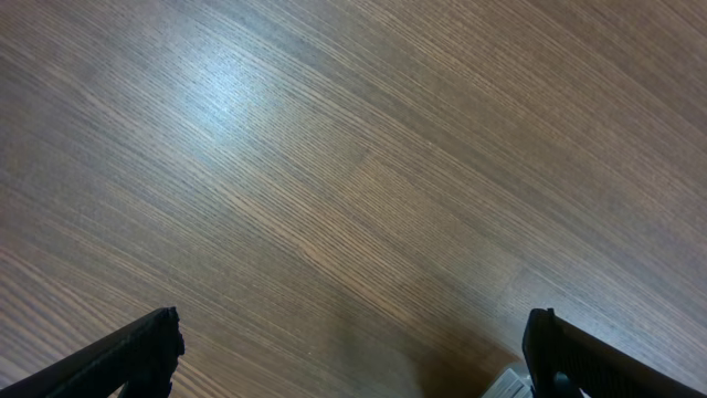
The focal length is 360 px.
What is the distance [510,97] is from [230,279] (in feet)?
0.895

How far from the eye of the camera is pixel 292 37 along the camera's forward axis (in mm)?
281

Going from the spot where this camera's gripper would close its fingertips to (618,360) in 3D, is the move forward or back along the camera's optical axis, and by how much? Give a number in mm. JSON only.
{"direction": "back", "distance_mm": 30}

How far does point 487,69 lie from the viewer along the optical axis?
0.970 feet

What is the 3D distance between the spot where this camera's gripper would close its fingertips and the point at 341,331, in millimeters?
211

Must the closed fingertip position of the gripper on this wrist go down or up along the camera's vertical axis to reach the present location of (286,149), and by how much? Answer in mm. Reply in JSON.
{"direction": "up", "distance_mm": 73}

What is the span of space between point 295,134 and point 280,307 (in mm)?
139

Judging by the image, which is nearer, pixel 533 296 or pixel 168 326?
pixel 168 326

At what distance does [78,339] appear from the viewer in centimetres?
27.4

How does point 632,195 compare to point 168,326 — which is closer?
point 168,326

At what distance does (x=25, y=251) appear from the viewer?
268 mm

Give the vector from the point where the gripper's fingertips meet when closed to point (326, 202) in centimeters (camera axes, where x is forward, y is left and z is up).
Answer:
(19.2, 2.2, 3.1)

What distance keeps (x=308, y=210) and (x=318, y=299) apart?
0.072 metres

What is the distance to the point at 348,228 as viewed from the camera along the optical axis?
29.0 centimetres

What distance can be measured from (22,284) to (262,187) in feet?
0.637

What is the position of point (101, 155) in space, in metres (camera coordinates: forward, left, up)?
(0.271, 0.194, 0.034)

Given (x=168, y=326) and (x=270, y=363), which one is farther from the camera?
(x=270, y=363)

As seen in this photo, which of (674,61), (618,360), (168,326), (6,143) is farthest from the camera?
(674,61)

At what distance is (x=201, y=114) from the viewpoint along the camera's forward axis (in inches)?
10.89

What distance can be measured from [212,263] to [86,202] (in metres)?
0.105

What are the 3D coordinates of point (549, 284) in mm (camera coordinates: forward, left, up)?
(307, -167, -73)

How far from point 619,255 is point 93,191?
0.437 meters

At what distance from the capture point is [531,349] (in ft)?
0.301

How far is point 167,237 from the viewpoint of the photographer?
277 millimetres

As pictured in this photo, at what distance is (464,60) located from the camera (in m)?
0.294

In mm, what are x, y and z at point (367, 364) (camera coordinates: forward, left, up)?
(295, -10, -136)

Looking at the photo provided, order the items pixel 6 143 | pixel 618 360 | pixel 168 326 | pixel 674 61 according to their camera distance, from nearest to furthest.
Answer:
pixel 618 360, pixel 168 326, pixel 6 143, pixel 674 61
